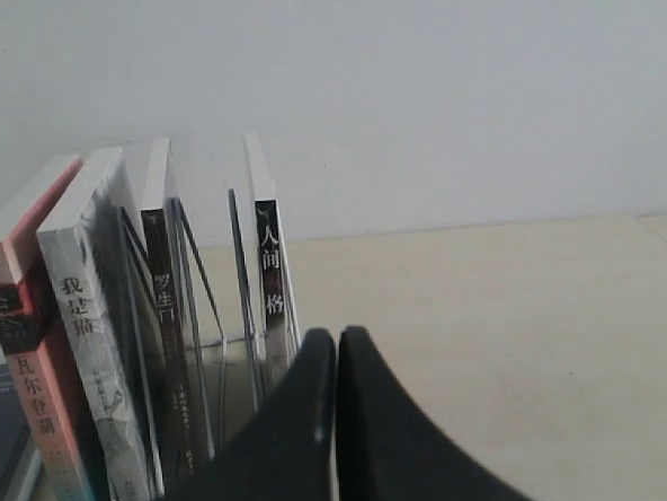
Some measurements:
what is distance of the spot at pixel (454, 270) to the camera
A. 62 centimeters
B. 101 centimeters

A

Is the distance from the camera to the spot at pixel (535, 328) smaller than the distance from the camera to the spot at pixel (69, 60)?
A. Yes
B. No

A

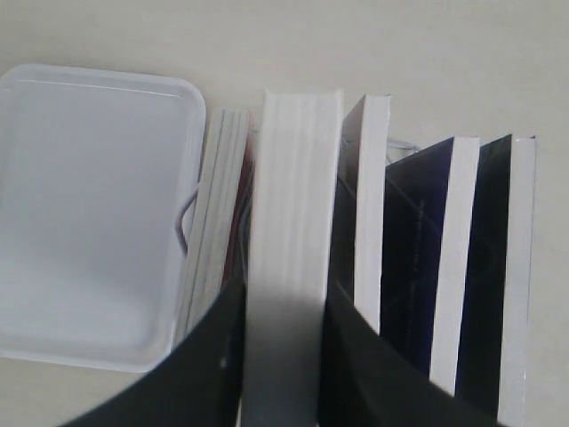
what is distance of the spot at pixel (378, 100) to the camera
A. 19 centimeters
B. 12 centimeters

A

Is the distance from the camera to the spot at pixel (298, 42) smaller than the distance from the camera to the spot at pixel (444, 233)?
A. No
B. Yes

A

